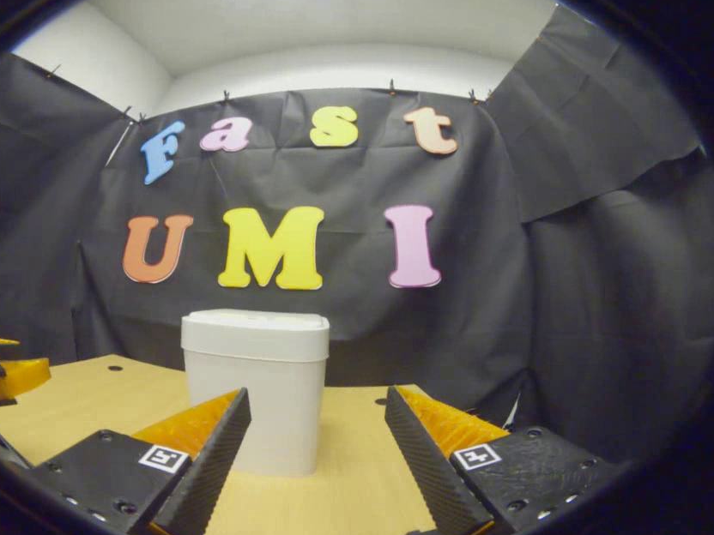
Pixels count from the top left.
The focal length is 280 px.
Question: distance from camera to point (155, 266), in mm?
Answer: 809 mm

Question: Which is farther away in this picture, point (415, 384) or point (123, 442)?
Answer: Point (415, 384)

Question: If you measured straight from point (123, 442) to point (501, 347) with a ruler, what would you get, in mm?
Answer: 973 mm

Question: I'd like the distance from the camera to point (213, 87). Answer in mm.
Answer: 1124 mm

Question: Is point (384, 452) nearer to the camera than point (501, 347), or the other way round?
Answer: Point (384, 452)

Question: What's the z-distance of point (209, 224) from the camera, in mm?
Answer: 867 mm

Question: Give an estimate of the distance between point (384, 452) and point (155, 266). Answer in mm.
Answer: 980 mm

